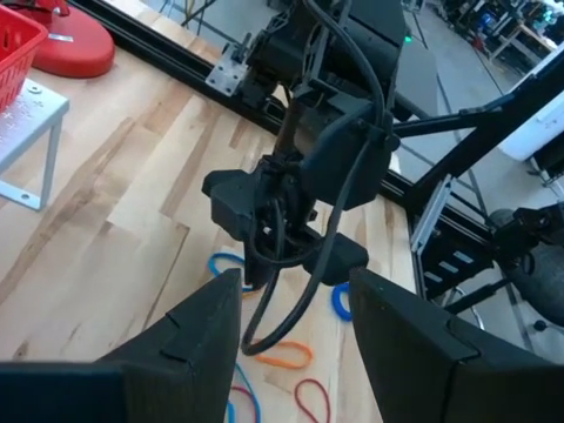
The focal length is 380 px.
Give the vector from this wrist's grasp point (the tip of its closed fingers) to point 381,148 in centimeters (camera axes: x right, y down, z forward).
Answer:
(6.4, -6.4, 16.0)

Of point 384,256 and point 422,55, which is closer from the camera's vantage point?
point 384,256

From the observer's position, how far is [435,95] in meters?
1.087

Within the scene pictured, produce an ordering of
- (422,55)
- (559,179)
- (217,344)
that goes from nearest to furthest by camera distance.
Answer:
(217,344) < (422,55) < (559,179)

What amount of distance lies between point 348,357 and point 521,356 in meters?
0.429

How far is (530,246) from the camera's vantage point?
77.2cm

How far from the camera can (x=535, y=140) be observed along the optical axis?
395.3 centimetres

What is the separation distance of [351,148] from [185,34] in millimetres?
589

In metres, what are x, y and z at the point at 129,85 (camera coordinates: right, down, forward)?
(-0.230, -0.191, 0.563)

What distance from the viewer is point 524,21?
15.069 ft

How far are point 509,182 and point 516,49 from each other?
216.7 centimetres

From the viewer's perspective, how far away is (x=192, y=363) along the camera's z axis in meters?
0.056

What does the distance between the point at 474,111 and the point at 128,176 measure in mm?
525

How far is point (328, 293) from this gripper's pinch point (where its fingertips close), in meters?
0.413

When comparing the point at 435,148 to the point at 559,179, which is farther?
the point at 559,179

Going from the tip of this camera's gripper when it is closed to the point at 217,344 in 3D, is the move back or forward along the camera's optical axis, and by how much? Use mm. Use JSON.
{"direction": "back", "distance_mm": 38}

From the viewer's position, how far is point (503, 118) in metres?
0.606

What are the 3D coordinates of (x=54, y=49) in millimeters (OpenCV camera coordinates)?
(-302, -214, 488)

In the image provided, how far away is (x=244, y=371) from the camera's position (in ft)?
1.253

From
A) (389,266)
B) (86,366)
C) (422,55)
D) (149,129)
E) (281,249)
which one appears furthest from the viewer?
(422,55)

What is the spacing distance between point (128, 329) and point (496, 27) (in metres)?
5.724

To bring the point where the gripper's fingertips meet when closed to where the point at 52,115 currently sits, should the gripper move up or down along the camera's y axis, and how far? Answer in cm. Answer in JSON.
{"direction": "up", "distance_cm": 9.4}

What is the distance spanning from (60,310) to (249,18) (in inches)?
118.88

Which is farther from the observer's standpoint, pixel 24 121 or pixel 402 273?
pixel 402 273

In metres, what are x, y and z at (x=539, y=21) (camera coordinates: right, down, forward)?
(2.975, -2.194, 4.524)

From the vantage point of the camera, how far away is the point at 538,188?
393.1cm

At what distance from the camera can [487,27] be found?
15.805 feet
